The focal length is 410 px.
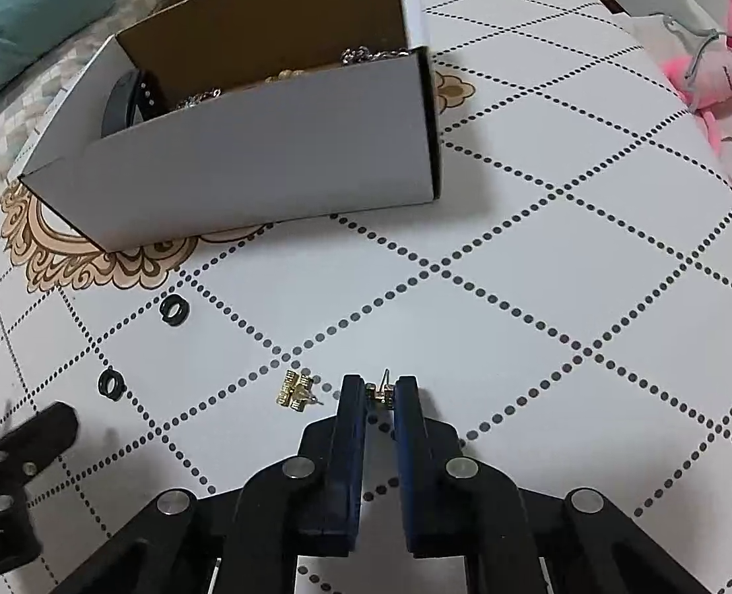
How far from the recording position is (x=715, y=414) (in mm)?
102

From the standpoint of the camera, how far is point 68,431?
4.97 inches

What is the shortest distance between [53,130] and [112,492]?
173 mm

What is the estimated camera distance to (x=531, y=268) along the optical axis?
142mm

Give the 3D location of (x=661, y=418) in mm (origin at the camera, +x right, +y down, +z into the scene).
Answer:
(101, 43, 109)

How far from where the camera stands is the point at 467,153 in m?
0.170

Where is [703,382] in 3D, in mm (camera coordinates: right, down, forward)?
(123, 33, 108)

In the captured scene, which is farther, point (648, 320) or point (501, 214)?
point (501, 214)

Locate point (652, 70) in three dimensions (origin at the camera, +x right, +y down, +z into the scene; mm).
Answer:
(174, -137, 173)

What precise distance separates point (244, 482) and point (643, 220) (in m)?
0.187

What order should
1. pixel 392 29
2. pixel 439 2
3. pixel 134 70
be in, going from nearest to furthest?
pixel 134 70
pixel 392 29
pixel 439 2

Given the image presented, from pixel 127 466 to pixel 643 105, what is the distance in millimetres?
306

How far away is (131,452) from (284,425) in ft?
0.243

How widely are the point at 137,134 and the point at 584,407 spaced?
18.0 cm

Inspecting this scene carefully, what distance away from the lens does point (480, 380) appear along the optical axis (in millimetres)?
130

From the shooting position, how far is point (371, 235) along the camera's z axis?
162 millimetres

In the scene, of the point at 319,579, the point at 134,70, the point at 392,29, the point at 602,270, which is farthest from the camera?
the point at 392,29

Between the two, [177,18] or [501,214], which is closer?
[501,214]

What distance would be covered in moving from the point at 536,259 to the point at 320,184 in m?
0.087

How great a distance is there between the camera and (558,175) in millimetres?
156

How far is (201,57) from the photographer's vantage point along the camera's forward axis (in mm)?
204

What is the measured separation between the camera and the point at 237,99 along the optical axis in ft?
0.365

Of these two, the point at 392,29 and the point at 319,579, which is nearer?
the point at 319,579
